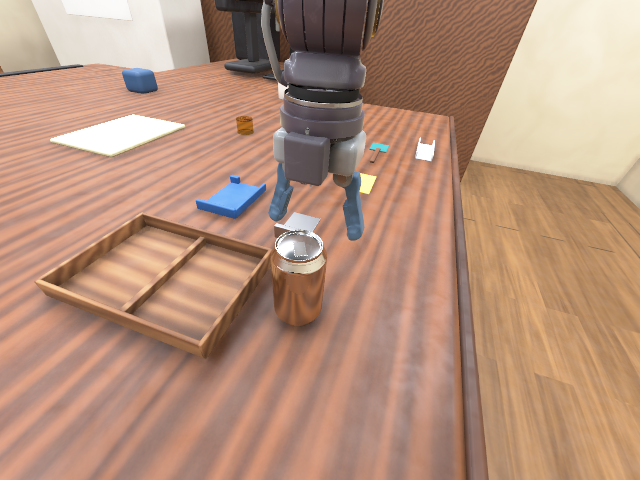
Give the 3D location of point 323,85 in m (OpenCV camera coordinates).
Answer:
(0.003, -0.112, 0.202)

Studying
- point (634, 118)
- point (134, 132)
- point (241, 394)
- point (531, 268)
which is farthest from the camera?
point (634, 118)

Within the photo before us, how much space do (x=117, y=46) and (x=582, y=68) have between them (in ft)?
11.860

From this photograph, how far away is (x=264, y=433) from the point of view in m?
0.276

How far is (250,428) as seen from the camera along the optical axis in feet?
0.915

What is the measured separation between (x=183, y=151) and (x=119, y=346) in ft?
1.981

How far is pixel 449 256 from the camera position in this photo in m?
0.503

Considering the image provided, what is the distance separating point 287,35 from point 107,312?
1.205 ft

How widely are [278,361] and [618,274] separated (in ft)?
7.268

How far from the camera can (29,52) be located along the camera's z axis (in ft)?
9.803

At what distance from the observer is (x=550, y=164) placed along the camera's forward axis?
265.3cm

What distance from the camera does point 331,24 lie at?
0.564ft

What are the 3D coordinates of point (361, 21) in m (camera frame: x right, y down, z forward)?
(0.025, -0.132, 0.168)

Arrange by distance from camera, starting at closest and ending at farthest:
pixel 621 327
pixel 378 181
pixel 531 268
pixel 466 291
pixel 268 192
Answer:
pixel 466 291 → pixel 268 192 → pixel 378 181 → pixel 621 327 → pixel 531 268

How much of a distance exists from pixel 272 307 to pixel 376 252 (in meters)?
0.212

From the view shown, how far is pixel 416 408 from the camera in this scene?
0.303 meters

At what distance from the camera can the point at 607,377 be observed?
1.133m

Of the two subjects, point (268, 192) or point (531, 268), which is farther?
point (531, 268)

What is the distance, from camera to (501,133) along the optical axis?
8.659 feet

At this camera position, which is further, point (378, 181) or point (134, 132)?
point (134, 132)

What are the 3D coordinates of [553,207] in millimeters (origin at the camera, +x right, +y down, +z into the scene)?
(1846, -257, 2199)

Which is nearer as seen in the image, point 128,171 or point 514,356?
point 128,171

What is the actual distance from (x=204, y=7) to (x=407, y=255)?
2.834 metres
